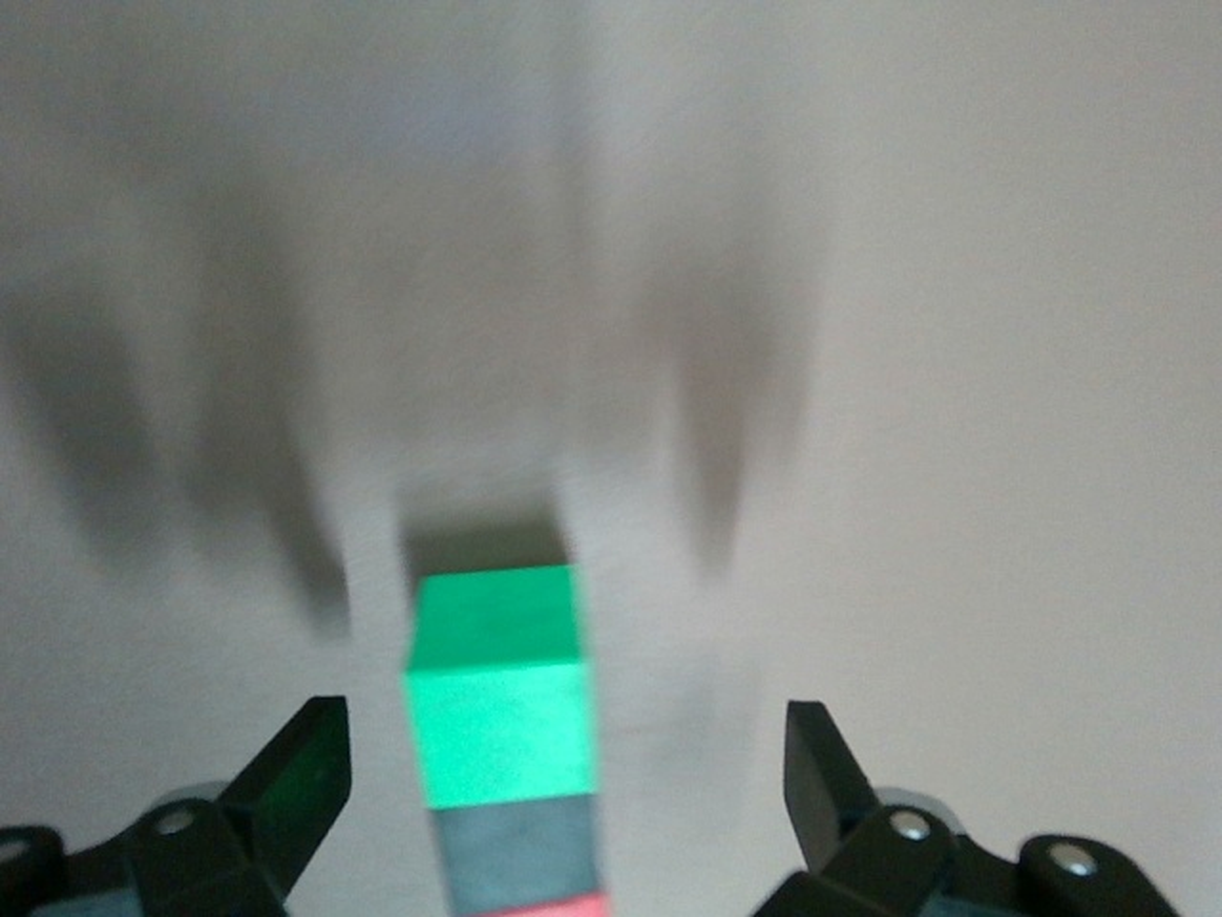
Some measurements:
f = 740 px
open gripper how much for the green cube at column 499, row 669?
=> 3.3 cm
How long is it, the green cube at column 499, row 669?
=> 4.7 cm
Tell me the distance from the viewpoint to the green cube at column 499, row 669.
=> 13.4 cm
